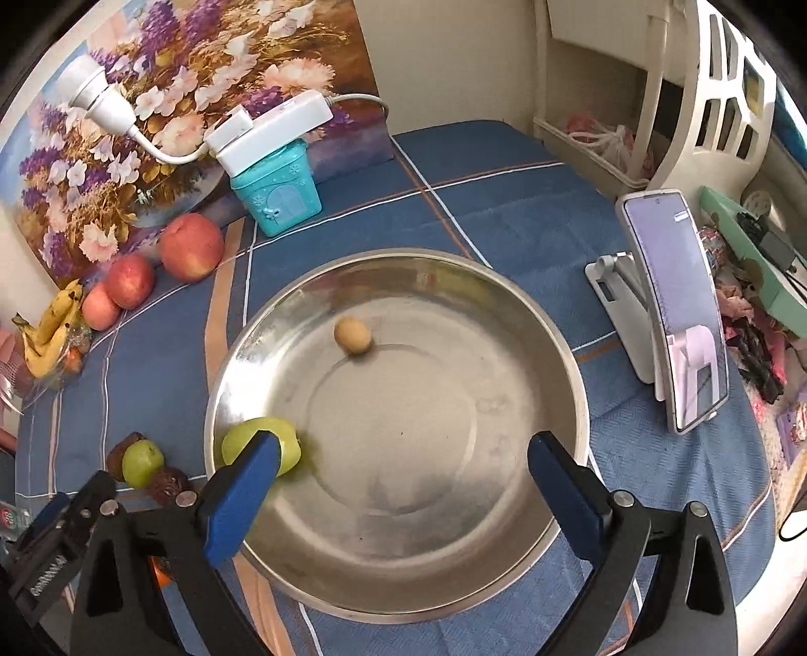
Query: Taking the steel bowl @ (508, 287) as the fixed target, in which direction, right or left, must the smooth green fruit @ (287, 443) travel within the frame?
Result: right
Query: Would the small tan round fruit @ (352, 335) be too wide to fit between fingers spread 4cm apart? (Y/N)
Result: N.
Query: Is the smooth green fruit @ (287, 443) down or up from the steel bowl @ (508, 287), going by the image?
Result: down
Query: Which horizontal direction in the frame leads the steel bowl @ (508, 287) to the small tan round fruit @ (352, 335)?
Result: left
